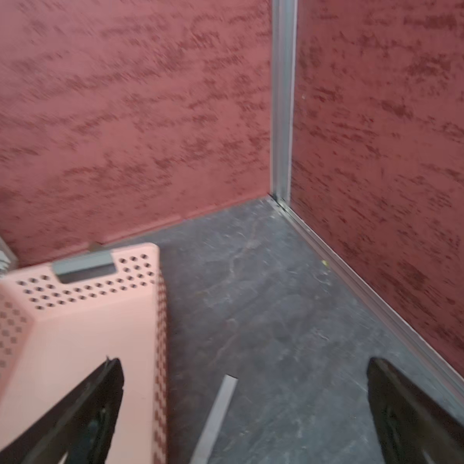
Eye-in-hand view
| the grey strip at (219, 410) sideways correction | left by 2.8 centimeters |
| the grey strip at (219, 410) offset from fingertips along pointing direction | 10.9 centimeters |
| the pink perforated basket at (91, 281) left or right of hand | left |
| the pink perforated basket at (91, 281) along-axis offset from the fingertips | 23.6 centimeters |
| Tool tip up/down in camera frame to the grey strip at (219, 410) | down |
